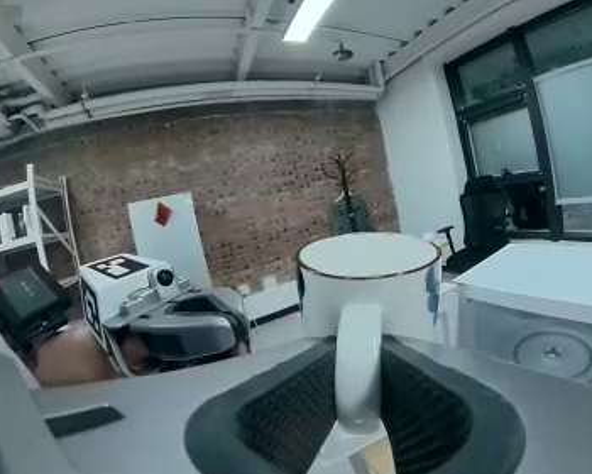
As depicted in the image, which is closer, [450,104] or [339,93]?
[450,104]

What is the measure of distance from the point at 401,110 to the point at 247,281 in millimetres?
2930

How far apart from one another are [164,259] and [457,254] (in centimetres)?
264.9

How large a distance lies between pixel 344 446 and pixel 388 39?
3.419 m

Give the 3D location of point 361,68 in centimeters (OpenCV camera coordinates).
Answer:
(80.4, -232.5, 300.2)

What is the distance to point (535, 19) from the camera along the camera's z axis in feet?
4.020

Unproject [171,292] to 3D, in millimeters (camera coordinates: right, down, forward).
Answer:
(-130, 57, 265)

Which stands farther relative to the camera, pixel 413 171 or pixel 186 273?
pixel 413 171

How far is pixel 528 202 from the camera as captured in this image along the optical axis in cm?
193.3

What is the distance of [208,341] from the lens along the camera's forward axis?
0.186m

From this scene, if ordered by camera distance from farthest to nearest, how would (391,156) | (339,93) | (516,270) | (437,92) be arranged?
(391,156) > (339,93) > (437,92) > (516,270)

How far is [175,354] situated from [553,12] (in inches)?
129.31

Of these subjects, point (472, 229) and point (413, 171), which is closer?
point (472, 229)

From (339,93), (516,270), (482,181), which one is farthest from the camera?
(339,93)

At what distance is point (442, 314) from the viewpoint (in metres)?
0.436

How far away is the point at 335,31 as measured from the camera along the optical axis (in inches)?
84.63

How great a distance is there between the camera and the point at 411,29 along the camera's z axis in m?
2.108

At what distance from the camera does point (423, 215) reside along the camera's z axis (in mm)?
3103

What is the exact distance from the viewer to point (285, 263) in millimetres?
3143

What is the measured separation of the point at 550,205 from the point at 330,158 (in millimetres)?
2643

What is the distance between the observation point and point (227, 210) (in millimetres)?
2908

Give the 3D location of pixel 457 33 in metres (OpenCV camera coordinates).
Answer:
(1.551, -2.113, 1.787)

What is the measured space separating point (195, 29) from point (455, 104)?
2.922 metres
